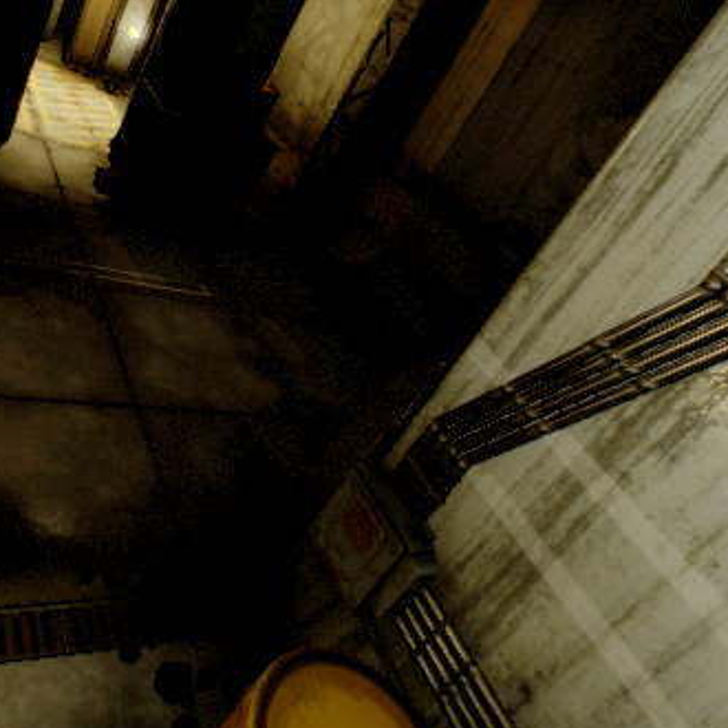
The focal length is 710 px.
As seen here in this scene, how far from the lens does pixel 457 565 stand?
3715 millimetres

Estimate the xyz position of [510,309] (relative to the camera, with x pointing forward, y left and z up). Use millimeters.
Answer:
(3590, -671, 285)

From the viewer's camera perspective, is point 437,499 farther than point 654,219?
Yes

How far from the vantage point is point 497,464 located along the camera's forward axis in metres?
3.59

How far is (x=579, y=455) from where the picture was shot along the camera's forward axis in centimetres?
330

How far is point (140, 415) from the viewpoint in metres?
5.00

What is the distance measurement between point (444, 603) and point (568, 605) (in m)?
0.67

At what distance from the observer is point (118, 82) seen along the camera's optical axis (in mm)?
10560

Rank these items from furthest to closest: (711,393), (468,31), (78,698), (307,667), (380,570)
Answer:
(468,31) > (380,570) > (78,698) > (711,393) > (307,667)

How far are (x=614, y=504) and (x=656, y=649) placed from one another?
1.72 ft

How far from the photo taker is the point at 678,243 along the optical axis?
3051 millimetres

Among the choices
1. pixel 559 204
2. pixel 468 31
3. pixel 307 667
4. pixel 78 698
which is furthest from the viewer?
pixel 468 31

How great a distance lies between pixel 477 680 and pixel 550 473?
3.33ft

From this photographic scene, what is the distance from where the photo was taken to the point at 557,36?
7.63 m

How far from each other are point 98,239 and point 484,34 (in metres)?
5.14

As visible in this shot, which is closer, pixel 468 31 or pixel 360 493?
pixel 360 493

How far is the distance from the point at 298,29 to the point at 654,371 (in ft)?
32.8

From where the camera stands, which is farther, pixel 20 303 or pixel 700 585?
pixel 20 303

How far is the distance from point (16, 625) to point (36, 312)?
2645 mm

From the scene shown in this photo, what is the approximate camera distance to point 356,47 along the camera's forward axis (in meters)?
10.0

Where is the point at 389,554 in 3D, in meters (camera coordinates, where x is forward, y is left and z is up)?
(3.77, -0.09, -0.93)

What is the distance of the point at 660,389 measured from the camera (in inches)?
121

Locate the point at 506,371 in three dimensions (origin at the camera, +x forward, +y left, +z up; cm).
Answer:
(359, -64, -1)
